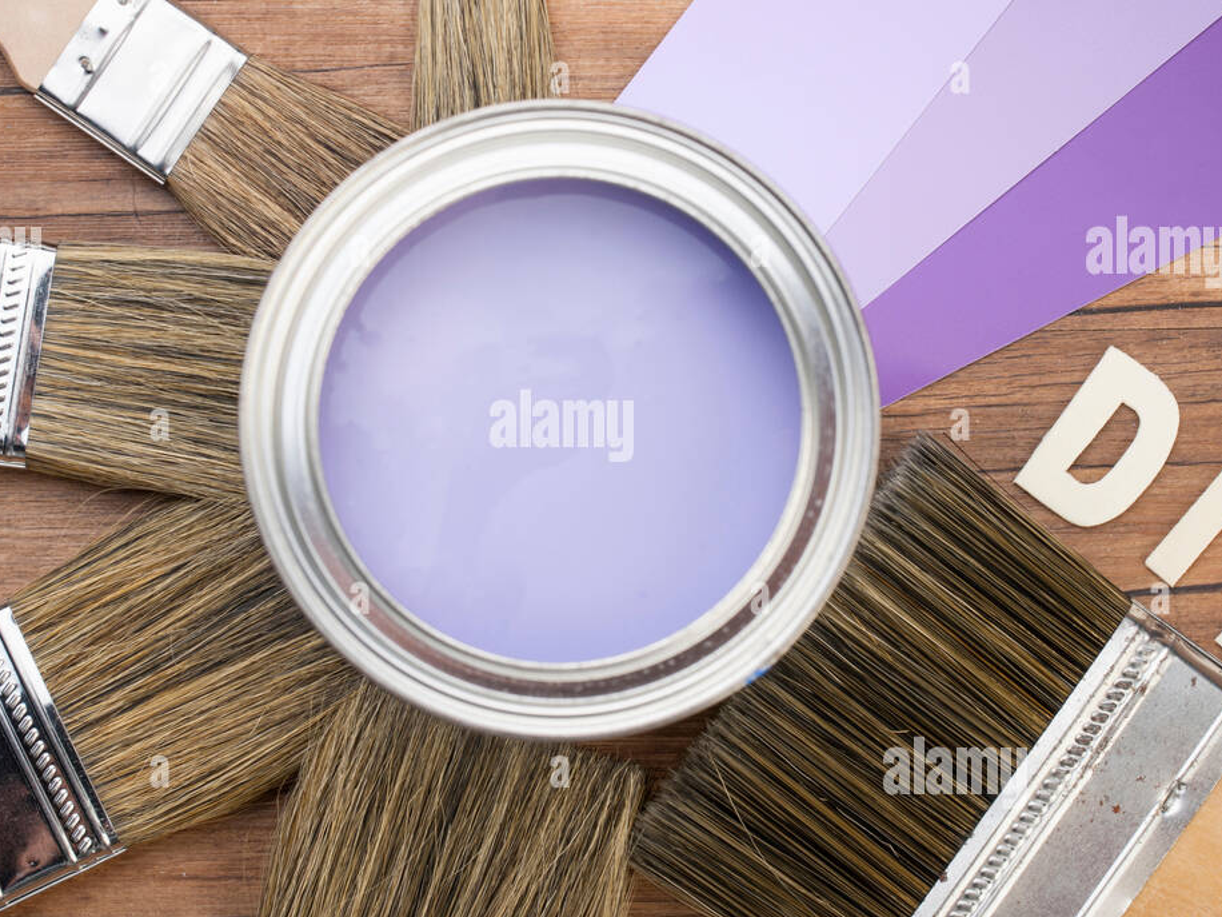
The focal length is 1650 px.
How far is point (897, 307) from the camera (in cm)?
32.8
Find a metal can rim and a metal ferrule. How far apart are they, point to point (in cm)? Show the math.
Metal can rim: at (364, 247), depth: about 28.3 cm
Metal ferrule: at (1075, 826), depth: about 31.6 cm
Gap in the image plane: about 17.0 cm
Depth gap = 31.6 - 28.3 = 3.3 cm
Total distance = sqrt(gap in the image plane^2 + depth gap^2) = sqrt(17.0^2 + 3.3^2) = 17.3 cm
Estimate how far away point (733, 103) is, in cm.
32.6
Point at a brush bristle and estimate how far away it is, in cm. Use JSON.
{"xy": [863, 694], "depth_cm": 31.8}
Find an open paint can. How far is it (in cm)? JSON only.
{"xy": [559, 418], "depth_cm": 28.4}
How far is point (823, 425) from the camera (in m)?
0.283
